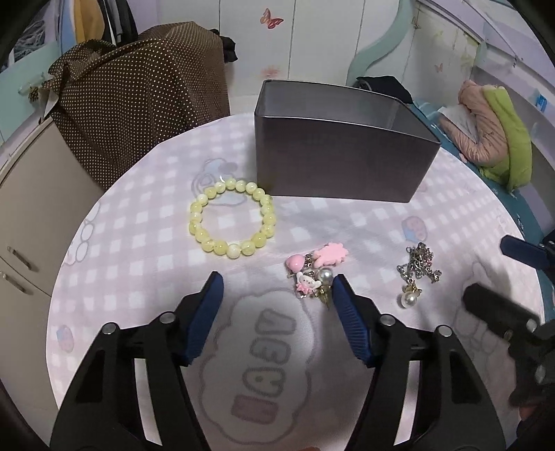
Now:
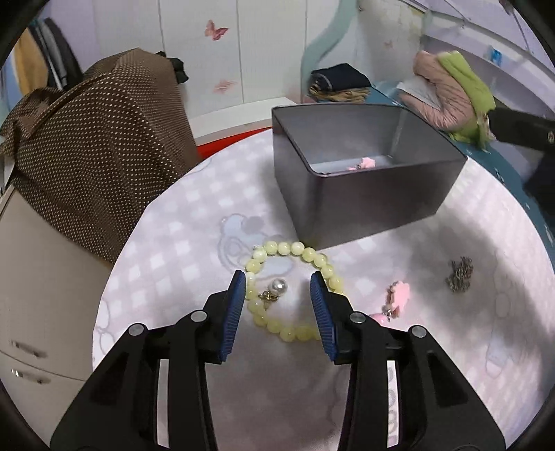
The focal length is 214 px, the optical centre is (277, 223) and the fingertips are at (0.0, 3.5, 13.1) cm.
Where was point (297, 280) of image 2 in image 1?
[242, 211]
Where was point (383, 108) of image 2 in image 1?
[374, 95]
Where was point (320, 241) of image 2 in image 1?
[273, 188]
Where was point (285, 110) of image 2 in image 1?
[276, 82]
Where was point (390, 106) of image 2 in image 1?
[382, 95]
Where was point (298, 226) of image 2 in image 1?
[259, 171]
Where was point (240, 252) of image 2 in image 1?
[209, 183]
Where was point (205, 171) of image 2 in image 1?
[211, 127]
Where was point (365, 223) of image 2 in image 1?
[320, 182]
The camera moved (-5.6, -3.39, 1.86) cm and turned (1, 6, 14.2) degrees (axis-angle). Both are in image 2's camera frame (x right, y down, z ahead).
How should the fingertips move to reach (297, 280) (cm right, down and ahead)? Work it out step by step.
In image 1: (242, 211)
Lens distortion: small
With the camera's turn undone = (242, 211) rotated by (-1, -6, -14.2) degrees = (217, 226)
Disparity in x = 217 − 297 = -80 px
Pixels from centre = 217 − 277 = -60 px
Depth = (focal length × move right − pixels from centre × move ahead) / disparity = (214 × (-5.6) − (-60) × 1.86) / (-80) = (-1198.4 − (-111.6)) / (-80) = -1086.8 / (-80) = 13.6 cm
Right of the camera ≈ 1.3 cm
Down from the camera ≈ 3.8 cm
Offset = (right, down, depth) − fingertips = (1.3, 3.8, 13.6) − (0.0, 3.5, 13.1) = (1.3, 0.3, 0.5) cm
Between the fingers? yes
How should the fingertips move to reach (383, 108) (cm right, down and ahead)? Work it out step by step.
In image 1: (374, 95)
Lens distortion: too large to triangulate
Depth ≈ 16.5 cm
Right of the camera ≈ 10.1 cm
Down from the camera ≈ -11.1 cm
Offset = (right, down, depth) − fingertips = (10.1, -11.1, 16.5) − (0.0, 3.5, 13.1) = (10.1, -14.6, 3.4) cm
Between the fingers? no
